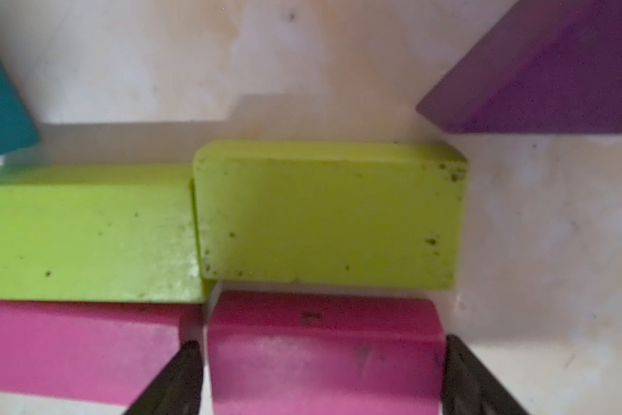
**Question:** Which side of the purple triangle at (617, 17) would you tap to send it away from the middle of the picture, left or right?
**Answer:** Left.

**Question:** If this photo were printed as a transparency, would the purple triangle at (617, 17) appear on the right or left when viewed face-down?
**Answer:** Left.

